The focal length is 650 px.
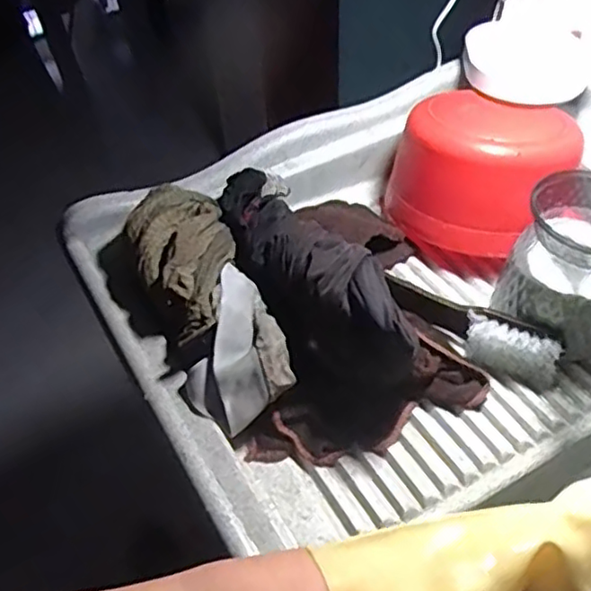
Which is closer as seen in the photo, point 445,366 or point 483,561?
point 483,561

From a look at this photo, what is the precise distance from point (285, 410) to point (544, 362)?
212mm

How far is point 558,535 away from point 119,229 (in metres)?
0.434

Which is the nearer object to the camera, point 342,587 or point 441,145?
point 342,587

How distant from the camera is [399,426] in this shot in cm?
48.9

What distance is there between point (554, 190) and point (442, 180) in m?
0.097

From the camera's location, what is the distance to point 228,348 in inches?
18.56

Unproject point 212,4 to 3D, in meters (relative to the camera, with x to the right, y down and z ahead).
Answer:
(-0.183, -0.641, 1.450)

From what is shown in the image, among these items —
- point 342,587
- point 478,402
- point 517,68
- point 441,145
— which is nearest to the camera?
point 342,587

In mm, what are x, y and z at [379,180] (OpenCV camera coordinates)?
(91, -123, 701)

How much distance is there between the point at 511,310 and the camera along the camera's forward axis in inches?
21.14

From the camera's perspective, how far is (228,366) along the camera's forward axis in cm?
46.4

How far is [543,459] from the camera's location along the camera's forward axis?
19.15 inches

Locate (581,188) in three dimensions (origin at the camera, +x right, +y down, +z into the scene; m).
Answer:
(0.235, -0.088, 0.532)

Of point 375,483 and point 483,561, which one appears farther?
point 375,483

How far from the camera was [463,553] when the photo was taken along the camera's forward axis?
33.4cm

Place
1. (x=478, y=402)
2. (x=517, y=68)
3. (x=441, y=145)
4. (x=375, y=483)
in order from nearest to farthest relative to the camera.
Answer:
(x=375, y=483)
(x=478, y=402)
(x=441, y=145)
(x=517, y=68)

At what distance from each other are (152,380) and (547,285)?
1.056ft

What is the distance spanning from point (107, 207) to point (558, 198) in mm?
389

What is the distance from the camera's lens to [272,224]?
55.0 centimetres

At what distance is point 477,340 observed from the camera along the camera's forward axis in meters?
0.524

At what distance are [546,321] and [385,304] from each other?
15.3 centimetres

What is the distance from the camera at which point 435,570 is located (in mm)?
328
